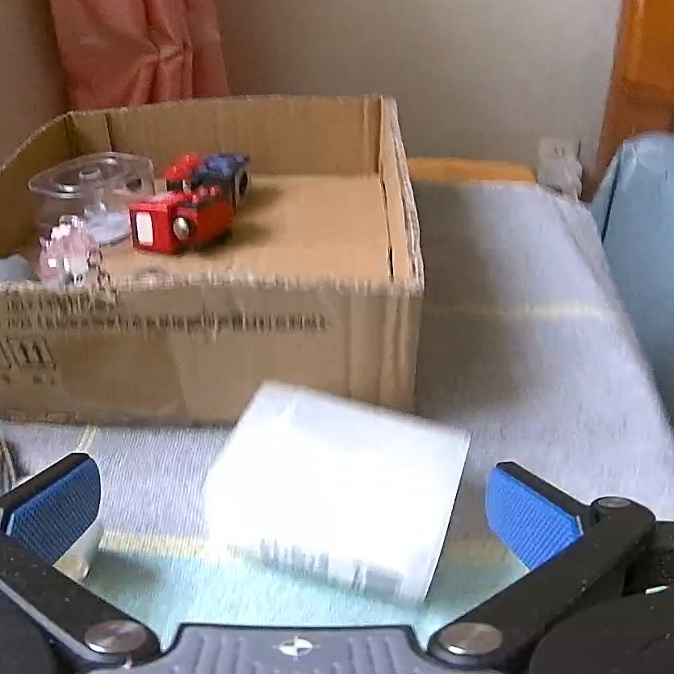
> Give your best guess for how wide the white container at pixel [322, 485] is. No need to be exact.
Approx. 8 cm.
